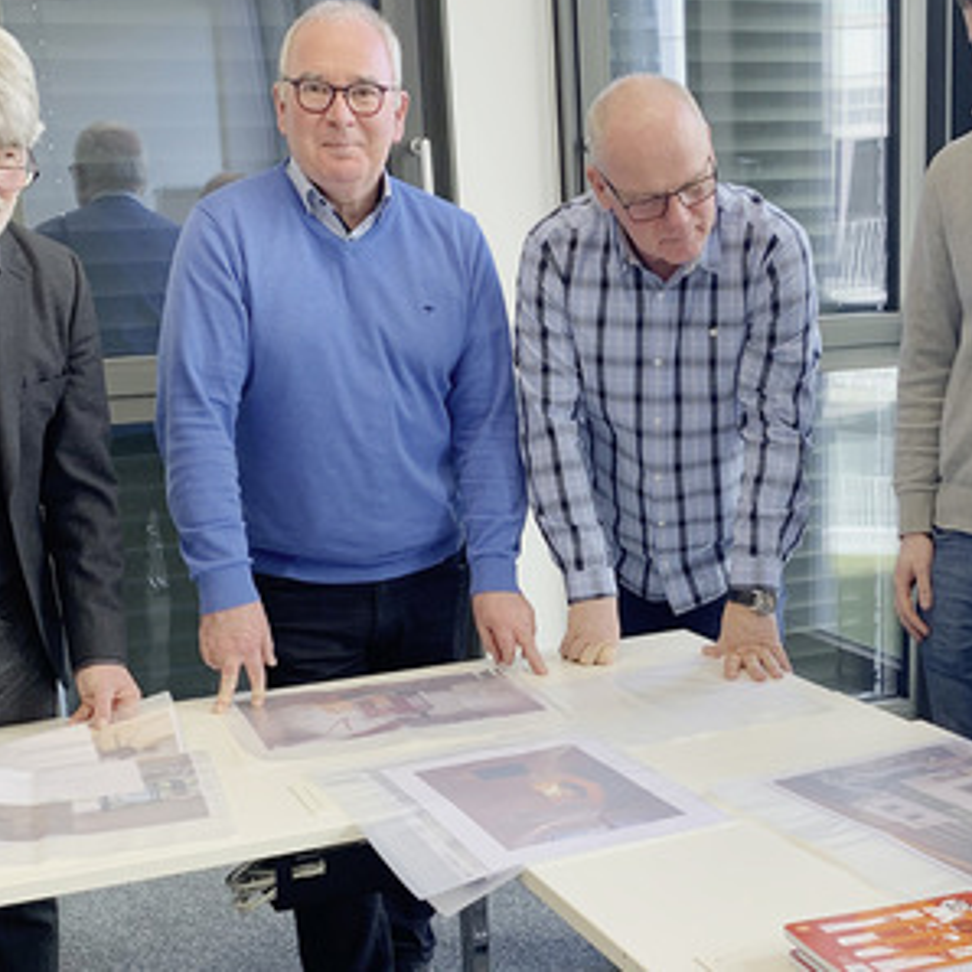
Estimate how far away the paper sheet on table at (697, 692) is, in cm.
180.0
